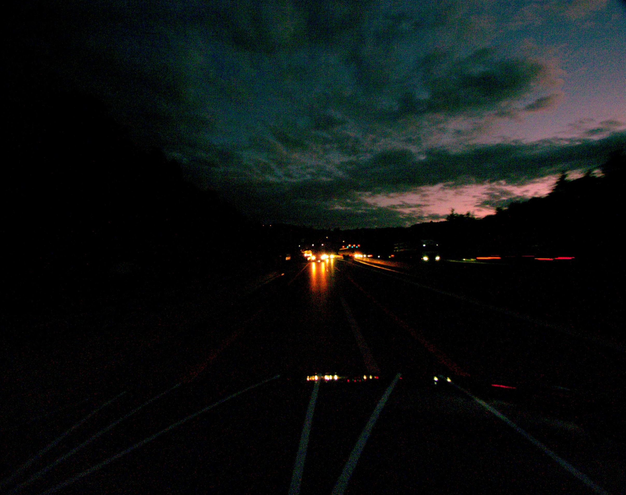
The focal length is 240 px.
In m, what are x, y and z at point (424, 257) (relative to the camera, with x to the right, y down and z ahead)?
(18.81, 1.68, 38.87)

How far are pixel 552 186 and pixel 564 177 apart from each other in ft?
5.87

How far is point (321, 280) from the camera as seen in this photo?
14270 mm

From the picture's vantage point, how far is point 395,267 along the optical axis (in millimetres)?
17914

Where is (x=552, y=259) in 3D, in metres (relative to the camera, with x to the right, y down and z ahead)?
(26.93, 1.39, 25.55)

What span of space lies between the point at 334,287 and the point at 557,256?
29.0 m

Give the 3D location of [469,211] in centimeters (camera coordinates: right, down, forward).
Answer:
(4903, -1115, 7226)

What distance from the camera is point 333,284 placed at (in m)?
12.2

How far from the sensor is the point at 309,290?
10495 millimetres

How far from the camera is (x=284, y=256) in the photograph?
63011 mm

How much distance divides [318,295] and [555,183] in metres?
49.2

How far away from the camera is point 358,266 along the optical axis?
85.9 feet

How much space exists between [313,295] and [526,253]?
109 ft

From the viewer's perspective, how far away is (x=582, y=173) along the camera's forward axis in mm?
36389

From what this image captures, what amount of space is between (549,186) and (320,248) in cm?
4021

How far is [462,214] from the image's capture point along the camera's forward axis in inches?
3026

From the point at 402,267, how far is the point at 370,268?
7.44 m

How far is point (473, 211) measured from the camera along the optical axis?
225 feet
